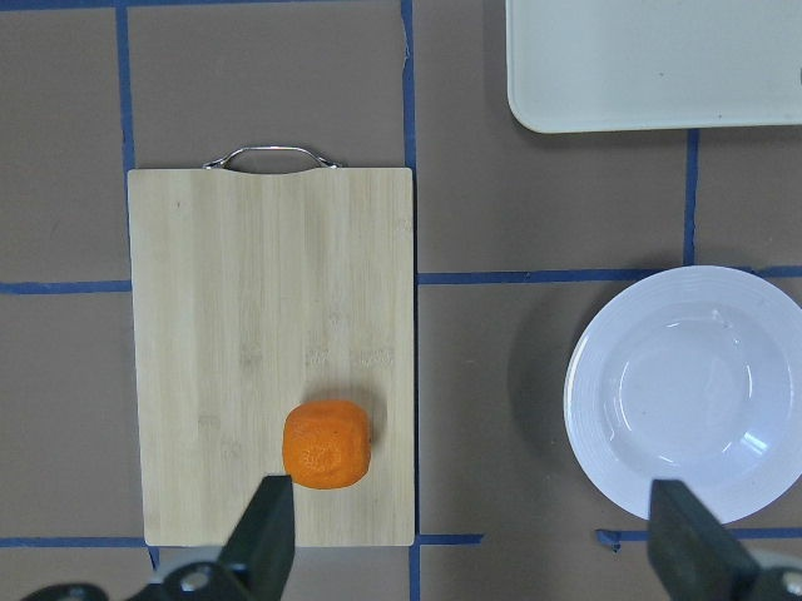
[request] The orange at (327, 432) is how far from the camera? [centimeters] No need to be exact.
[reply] Approx. 47 centimeters
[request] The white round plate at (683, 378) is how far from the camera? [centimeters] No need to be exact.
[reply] Approx. 52 centimeters
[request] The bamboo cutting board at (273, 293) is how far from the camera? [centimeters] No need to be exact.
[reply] Approx. 51 centimeters
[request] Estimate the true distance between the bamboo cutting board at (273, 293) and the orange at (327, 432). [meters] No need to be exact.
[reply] Approx. 0.13 meters
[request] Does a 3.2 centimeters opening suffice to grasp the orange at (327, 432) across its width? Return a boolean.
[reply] False
